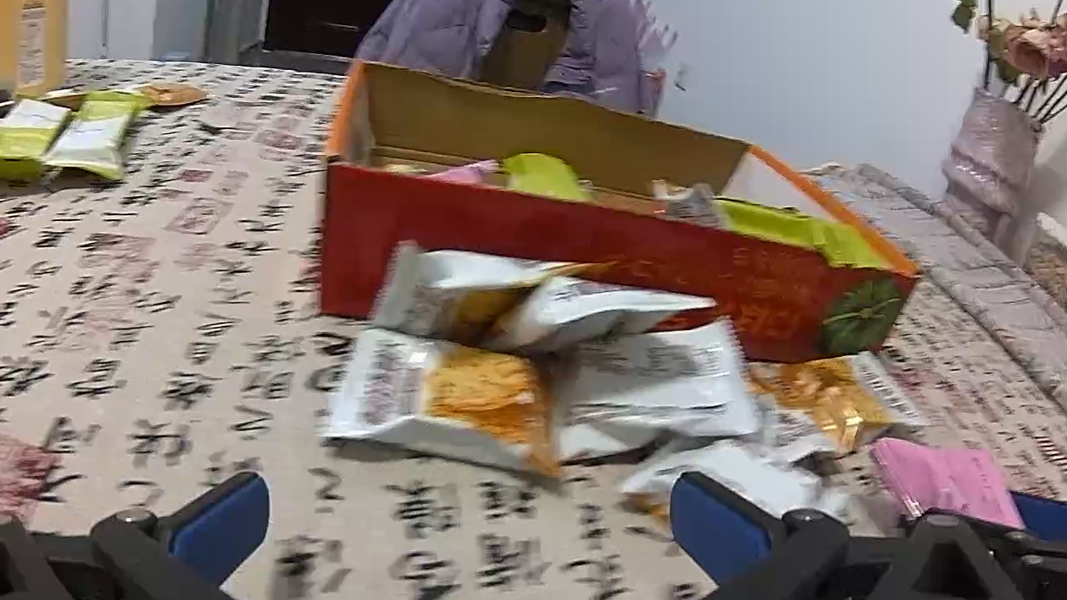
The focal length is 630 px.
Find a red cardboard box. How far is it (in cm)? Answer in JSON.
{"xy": [793, 306], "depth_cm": 29.5}
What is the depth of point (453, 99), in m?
0.442
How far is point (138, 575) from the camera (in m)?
0.071
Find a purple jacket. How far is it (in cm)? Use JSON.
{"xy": [445, 17], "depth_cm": 114.1}
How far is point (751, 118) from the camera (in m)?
1.512
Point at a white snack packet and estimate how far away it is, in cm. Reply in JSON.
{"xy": [441, 398], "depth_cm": 22.4}
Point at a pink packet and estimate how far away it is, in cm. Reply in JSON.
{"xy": [924, 478], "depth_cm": 19.4}
